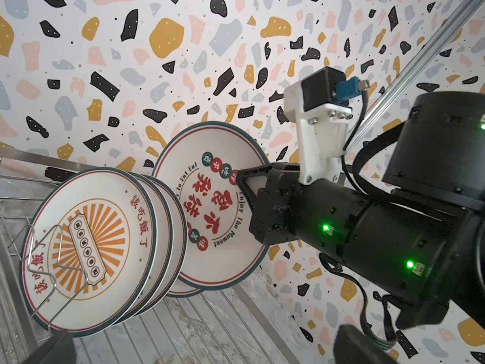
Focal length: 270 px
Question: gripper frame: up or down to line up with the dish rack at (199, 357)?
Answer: Shift down.

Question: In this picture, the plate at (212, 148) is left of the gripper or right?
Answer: That's right.

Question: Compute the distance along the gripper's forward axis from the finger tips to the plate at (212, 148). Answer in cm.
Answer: Around 26.3 cm to go.

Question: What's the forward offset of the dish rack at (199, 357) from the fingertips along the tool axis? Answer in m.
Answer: Approx. 0.207 m.

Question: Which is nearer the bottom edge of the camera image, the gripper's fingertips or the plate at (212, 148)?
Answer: The gripper's fingertips are closer to the bottom edge than the plate at (212, 148).

